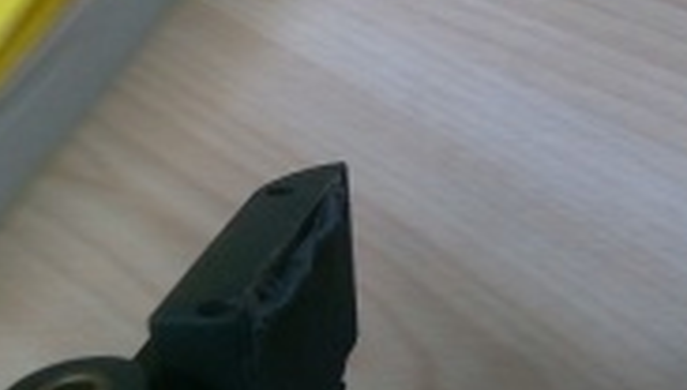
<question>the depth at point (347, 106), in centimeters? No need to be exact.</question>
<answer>Around 15 centimeters.</answer>
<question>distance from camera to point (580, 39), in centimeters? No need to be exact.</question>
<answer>That's 15 centimeters.</answer>
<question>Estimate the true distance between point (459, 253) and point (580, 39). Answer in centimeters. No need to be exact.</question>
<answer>approx 5 centimeters</answer>
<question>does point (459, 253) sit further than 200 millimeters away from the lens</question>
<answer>Nope</answer>
